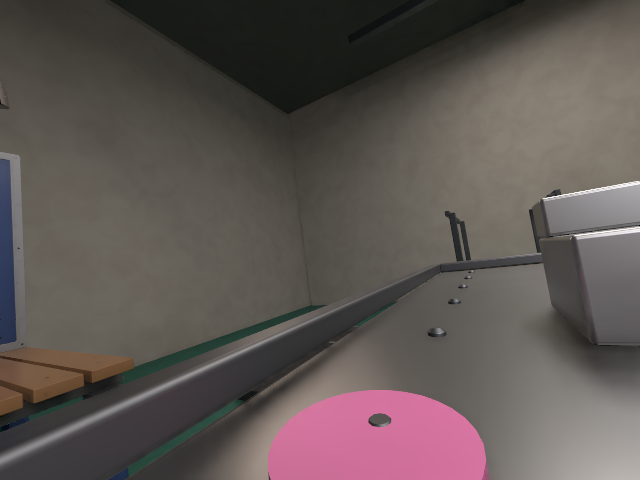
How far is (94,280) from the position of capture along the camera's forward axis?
11.050ft

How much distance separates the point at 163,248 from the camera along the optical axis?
4.143 meters

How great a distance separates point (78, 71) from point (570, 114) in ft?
23.426

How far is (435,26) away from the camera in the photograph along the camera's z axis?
517.9 centimetres

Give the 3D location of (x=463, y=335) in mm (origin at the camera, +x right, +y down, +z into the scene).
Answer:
(168, 112, 331)

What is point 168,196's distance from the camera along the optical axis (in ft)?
14.234

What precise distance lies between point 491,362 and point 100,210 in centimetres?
440.5

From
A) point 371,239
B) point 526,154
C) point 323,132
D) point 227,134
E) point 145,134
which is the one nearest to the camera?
point 145,134

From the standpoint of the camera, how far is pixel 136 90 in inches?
164.29

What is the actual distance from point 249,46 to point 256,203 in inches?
112.37

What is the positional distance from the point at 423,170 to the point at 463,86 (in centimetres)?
166.1

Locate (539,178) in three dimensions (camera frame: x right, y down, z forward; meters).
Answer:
(3.678, -1.031, 4.742)

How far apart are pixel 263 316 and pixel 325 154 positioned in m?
4.001

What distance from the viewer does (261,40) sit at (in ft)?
16.325

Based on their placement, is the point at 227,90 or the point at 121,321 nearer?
the point at 121,321

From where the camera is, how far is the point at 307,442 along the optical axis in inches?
6.11

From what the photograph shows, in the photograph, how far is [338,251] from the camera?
6.655m

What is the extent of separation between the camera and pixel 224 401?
0.731 ft

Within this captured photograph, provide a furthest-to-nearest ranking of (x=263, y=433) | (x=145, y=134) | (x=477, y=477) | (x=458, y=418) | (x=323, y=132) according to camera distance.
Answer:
(x=323, y=132)
(x=145, y=134)
(x=263, y=433)
(x=458, y=418)
(x=477, y=477)

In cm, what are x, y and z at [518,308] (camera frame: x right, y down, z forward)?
(29.8, 10.3, 42.5)

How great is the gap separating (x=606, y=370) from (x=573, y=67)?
6460 mm

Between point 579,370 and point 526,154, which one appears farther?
point 526,154
